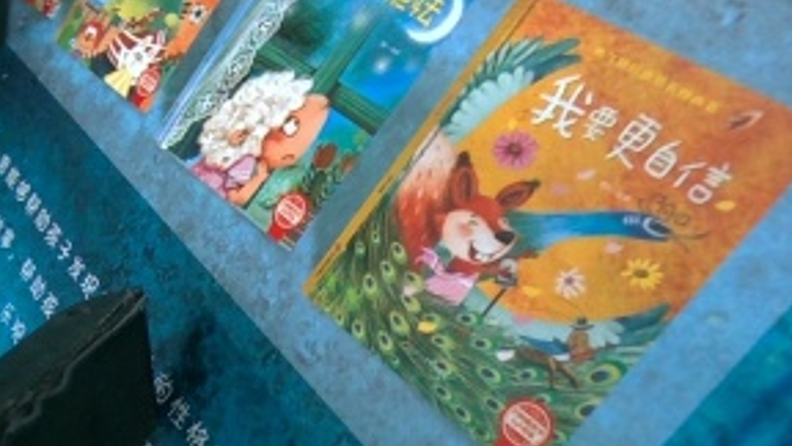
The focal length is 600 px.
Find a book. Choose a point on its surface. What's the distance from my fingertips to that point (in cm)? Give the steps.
Where the fingertips would meet: pixel (413, 310), depth ~ 11.2 cm
Book: pixel (592, 169), depth ~ 8.2 cm
Ahead = object depth - fingertip depth = 8.2 - 11.2 = -3.0 cm
Right of the fingertips ~ 2.2 cm
Down from the fingertips ~ -2.1 cm
Total distance = sqrt(ahead**2 + right**2 + down**2) = sqrt((-3.0)**2 + 2.2**2 + (-2.1)**2) = 4.3 cm
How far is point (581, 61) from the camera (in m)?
0.084
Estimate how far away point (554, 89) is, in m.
0.085
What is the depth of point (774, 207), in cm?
7.2
